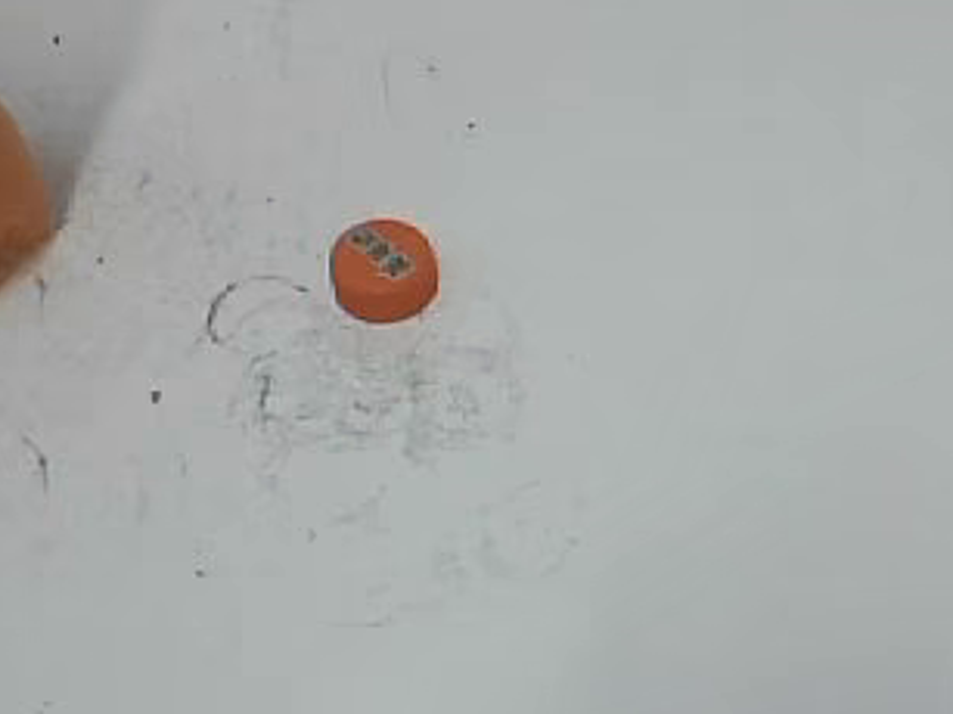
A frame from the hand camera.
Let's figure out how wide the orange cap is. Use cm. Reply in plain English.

About 2.9 cm.

